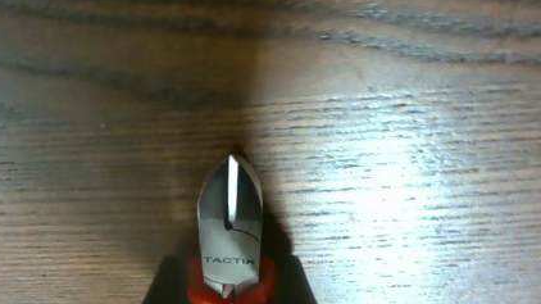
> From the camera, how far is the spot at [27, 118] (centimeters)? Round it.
~8 centimetres
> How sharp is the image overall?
Somewhat soft and grainy
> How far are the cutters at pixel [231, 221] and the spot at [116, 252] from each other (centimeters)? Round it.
~3 centimetres
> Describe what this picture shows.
A metal-jawed cutting tool marked TACTIX, with red and black at its base, is seen over a dark wood-grain surface with a bright patch of glare on the right.
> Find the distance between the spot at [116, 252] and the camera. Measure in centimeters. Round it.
~10 centimetres
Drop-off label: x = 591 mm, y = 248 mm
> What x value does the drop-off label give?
The drop-off label gives x as 591 mm.
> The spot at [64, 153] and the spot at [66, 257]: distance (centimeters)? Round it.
~3 centimetres
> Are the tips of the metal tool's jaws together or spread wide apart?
The tips of the jaws are together.
